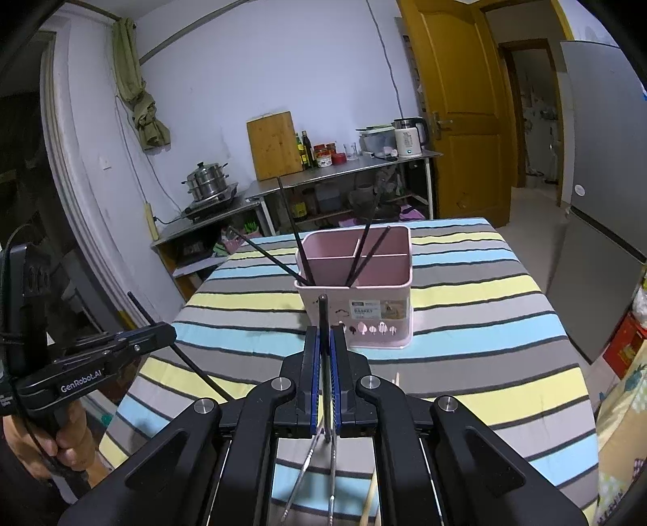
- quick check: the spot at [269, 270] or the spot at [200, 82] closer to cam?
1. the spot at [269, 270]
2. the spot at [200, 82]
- 1
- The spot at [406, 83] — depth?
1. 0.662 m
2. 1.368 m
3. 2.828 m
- 2
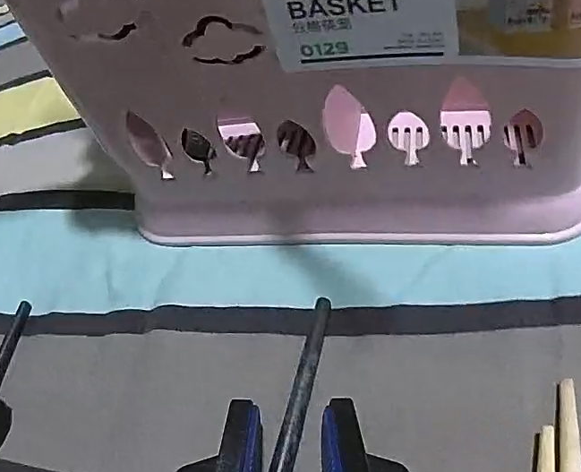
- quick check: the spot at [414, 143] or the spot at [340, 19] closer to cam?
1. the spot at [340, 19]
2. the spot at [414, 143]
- 1
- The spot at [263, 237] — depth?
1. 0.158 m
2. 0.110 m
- 1
